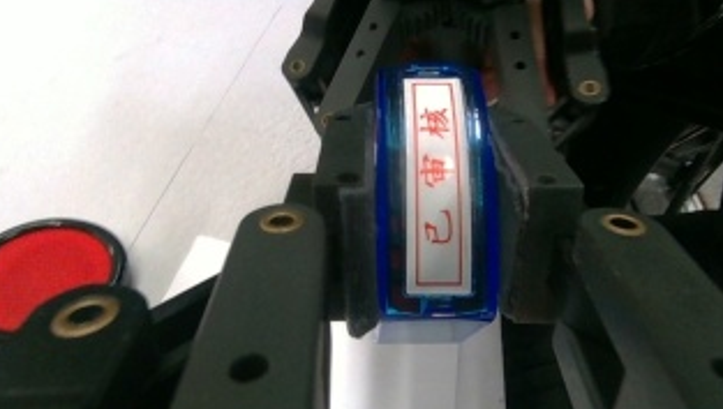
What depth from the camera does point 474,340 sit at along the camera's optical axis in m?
0.260

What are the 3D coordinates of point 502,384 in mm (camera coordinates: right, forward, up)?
(70, 246, -89)

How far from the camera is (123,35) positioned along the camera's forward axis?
398 mm

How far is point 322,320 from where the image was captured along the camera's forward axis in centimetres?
6.3

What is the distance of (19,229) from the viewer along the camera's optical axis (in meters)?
0.248

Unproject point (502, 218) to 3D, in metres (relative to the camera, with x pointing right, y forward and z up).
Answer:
(0.028, 0.097, -0.003)

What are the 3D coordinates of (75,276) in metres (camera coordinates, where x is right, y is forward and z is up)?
(-0.131, 0.238, -0.033)

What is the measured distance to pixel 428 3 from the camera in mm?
175

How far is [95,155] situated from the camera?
30.7cm

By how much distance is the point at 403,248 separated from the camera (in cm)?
9.9

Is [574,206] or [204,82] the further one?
[204,82]

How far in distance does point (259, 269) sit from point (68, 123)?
30.9 centimetres

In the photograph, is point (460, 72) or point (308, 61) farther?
point (308, 61)

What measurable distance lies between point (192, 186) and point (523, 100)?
0.215 meters

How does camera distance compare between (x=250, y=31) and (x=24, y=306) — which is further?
(x=250, y=31)

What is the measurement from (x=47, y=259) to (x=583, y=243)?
0.245 meters

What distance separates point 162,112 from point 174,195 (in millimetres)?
79

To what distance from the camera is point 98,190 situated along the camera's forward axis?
28.9 cm

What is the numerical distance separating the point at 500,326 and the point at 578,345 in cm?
19.9

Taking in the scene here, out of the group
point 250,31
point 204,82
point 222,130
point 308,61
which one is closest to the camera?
point 308,61

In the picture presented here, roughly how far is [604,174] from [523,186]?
0.389 m

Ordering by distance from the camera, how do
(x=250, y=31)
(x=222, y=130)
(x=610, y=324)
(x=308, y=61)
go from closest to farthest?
(x=610, y=324) < (x=308, y=61) < (x=222, y=130) < (x=250, y=31)

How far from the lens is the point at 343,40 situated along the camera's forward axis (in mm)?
178
